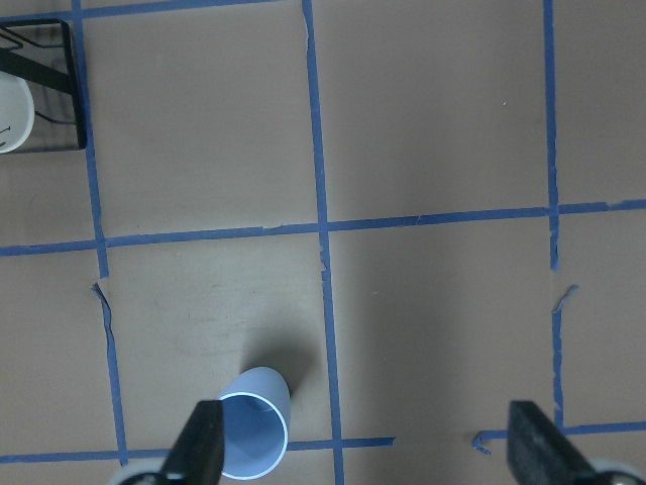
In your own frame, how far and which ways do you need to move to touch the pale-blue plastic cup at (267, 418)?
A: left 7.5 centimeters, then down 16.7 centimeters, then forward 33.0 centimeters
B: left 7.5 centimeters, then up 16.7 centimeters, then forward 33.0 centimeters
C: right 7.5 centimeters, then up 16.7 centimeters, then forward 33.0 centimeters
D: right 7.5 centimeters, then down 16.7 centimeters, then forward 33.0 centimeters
A
